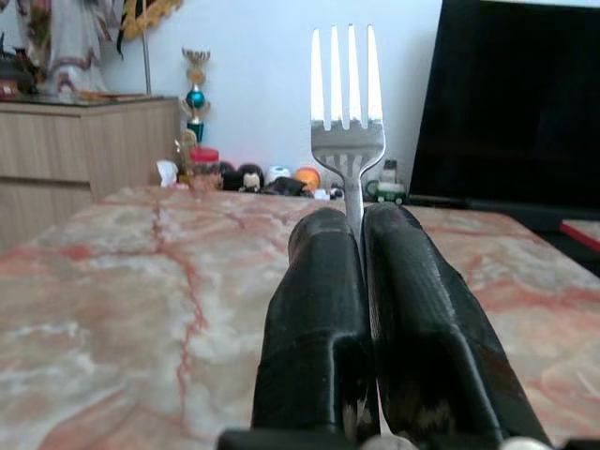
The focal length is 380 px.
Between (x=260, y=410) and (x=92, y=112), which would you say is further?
(x=92, y=112)

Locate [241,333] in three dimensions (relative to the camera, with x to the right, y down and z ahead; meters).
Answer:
(-0.060, 0.116, 0.394)

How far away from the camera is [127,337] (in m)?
0.375

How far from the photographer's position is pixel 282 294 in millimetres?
73

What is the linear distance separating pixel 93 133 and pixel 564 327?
3.186 ft

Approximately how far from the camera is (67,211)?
0.923 meters

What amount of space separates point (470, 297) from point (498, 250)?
0.678m

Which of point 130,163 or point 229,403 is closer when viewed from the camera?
point 229,403

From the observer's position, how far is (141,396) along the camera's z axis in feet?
1.012

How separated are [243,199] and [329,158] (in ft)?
2.424

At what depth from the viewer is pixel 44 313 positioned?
40.4 cm

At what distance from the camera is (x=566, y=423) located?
314 mm

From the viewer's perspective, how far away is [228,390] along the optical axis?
32.0 centimetres

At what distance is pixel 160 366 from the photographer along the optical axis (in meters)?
0.341

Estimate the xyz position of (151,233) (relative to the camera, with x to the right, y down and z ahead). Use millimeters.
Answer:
(-245, 19, 627)

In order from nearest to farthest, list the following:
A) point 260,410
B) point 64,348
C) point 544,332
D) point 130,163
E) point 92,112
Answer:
point 260,410 < point 64,348 < point 544,332 < point 92,112 < point 130,163

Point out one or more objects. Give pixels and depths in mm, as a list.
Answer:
- fork (348, 141): 118 mm

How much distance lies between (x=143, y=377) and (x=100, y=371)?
0.039 m
